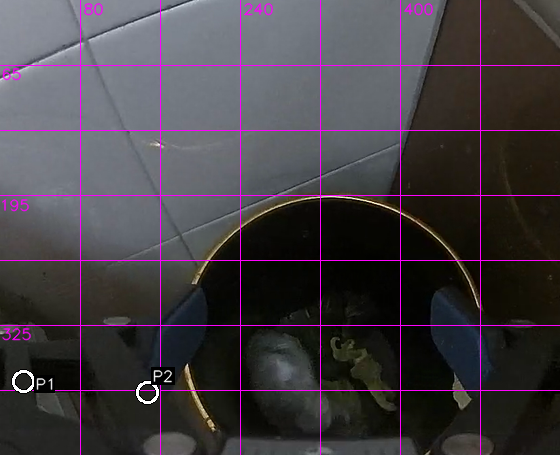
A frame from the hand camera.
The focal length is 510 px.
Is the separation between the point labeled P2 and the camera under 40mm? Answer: No.
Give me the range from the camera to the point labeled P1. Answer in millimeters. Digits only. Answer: 74
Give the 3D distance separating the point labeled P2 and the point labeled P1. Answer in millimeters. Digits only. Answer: 22
